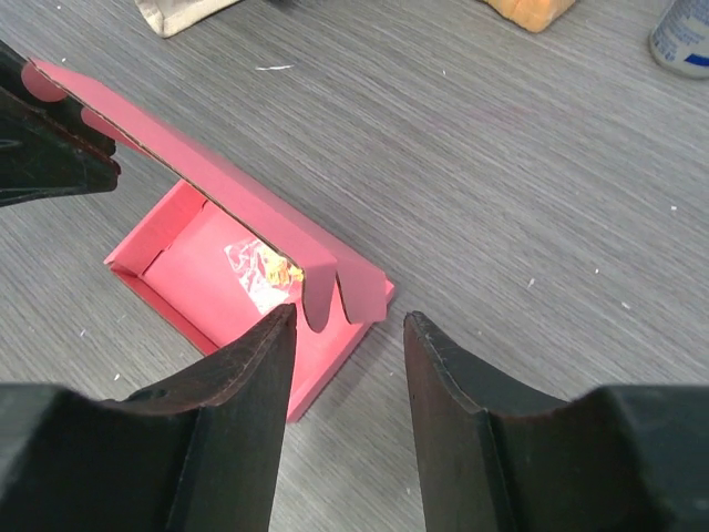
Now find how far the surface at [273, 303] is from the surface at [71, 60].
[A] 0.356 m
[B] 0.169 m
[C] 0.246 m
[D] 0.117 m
[C]
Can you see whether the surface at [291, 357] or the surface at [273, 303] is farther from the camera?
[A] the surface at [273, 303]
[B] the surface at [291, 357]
[A]
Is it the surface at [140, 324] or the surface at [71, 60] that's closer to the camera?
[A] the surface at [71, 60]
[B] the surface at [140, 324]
[B]
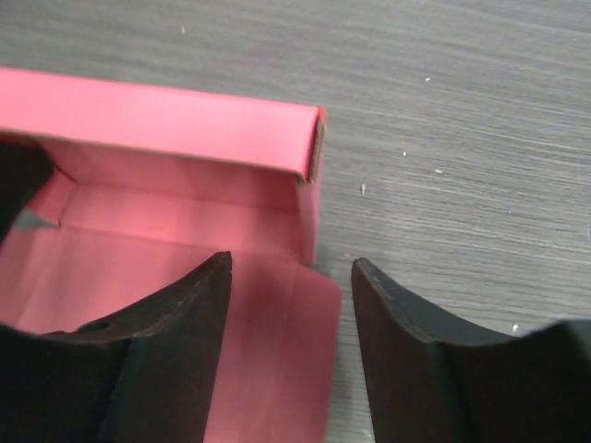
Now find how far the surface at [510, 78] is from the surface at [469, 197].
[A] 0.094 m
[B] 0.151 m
[A]
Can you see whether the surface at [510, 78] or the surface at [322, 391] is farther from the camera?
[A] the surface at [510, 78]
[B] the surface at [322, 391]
[A]
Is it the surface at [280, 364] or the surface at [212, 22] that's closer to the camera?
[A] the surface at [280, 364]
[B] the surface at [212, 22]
[A]
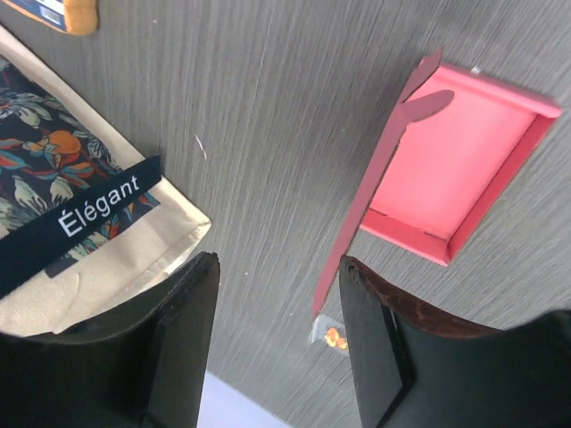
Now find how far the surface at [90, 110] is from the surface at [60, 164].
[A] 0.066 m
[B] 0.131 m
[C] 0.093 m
[C]
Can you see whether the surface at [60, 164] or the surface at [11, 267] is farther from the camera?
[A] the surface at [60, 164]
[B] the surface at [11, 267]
[A]
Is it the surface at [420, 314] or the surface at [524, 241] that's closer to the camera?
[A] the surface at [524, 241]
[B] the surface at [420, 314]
[B]
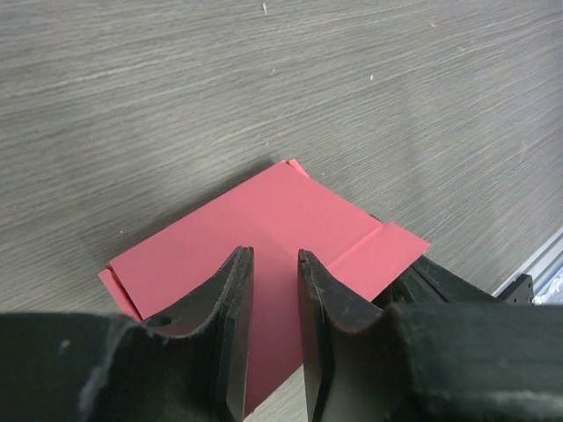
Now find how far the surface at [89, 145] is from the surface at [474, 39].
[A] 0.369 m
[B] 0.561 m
[A]
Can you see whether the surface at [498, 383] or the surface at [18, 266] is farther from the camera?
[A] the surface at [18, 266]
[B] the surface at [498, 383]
[A]
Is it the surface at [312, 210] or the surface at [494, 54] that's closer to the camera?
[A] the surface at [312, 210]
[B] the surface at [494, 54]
[A]
